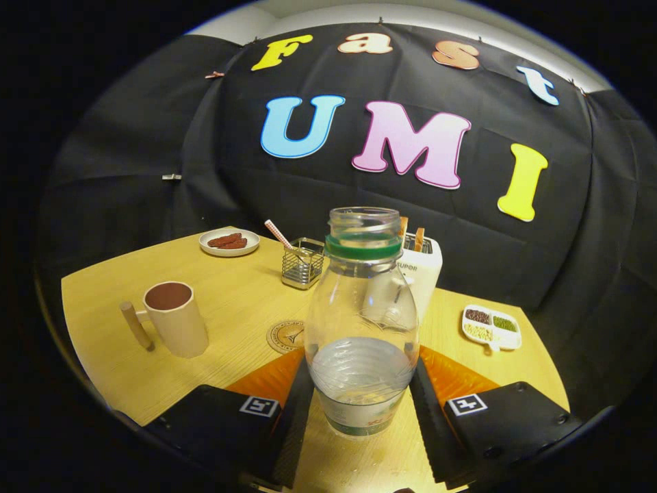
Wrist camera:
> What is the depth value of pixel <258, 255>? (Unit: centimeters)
Roughly 67.4 centimeters from the viewpoint.
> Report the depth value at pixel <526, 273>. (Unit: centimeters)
It's 54.8 centimeters away.
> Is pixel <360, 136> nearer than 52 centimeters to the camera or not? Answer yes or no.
No
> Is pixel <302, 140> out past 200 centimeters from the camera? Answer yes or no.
No
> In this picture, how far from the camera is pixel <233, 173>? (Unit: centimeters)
It's about 90.6 centimeters away.
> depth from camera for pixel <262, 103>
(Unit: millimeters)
Roughly 762 millimeters from the viewpoint.
